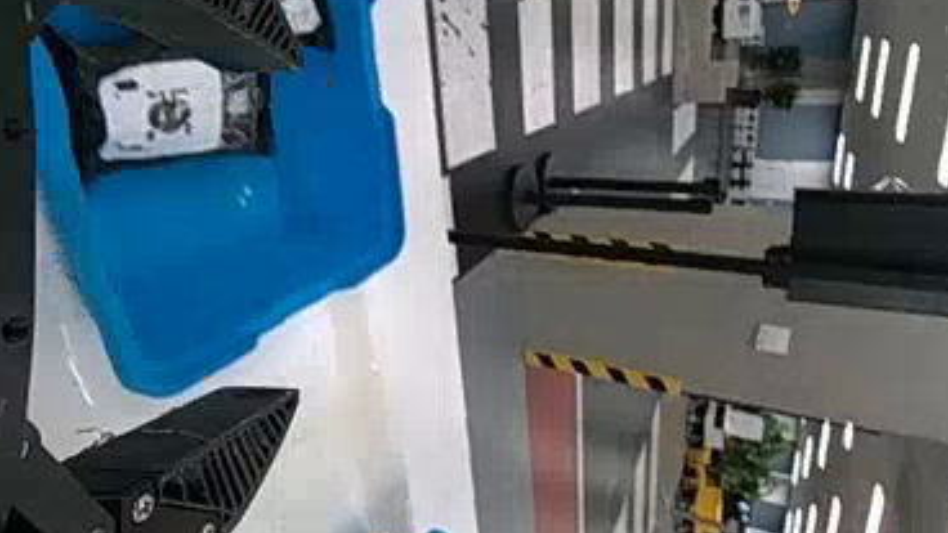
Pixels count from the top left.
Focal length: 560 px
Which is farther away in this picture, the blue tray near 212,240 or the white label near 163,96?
The blue tray is farther.
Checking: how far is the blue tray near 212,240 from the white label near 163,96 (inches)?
About 5 inches.
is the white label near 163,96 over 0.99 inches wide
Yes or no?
Yes
